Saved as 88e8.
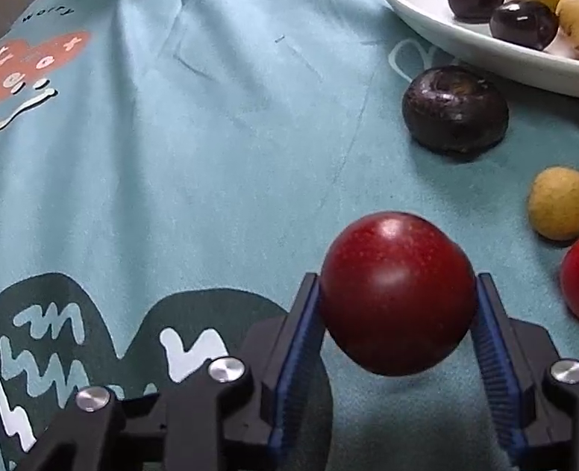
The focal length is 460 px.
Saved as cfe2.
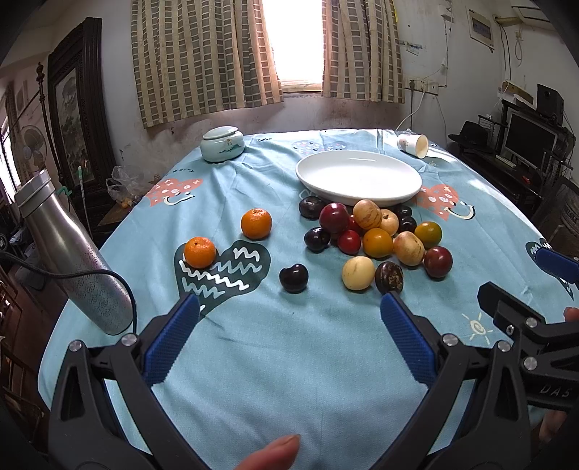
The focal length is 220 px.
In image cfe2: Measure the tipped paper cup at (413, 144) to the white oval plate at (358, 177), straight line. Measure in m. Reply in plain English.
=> I'd say 0.254 metres.
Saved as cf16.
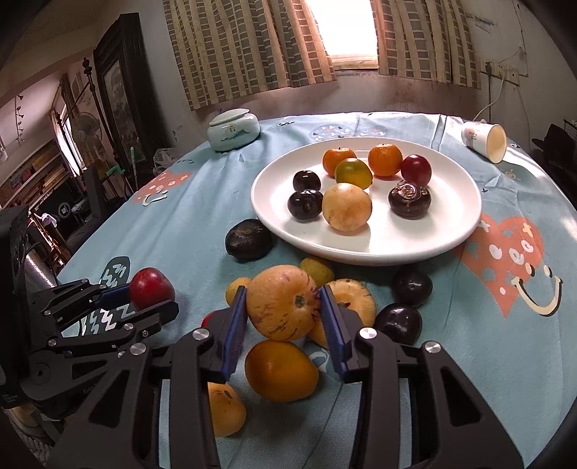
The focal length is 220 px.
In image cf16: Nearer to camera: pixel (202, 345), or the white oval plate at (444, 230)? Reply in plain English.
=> That's pixel (202, 345).
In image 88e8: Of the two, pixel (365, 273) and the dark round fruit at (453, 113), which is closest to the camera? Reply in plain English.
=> Pixel (365, 273).
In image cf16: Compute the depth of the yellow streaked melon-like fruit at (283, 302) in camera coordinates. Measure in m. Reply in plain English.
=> 0.106 metres, roughly.
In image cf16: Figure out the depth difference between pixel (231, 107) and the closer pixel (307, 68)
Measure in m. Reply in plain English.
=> About 0.360 metres further away.
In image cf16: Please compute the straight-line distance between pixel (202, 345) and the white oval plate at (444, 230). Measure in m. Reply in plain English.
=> Approximately 0.207 metres.
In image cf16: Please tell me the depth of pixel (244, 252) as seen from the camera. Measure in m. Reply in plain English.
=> Pixel (244, 252) sits about 0.199 metres away.
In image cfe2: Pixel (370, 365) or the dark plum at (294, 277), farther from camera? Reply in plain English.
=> The dark plum at (294, 277) sits farther back.
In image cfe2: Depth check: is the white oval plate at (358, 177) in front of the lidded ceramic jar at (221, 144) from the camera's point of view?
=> Yes
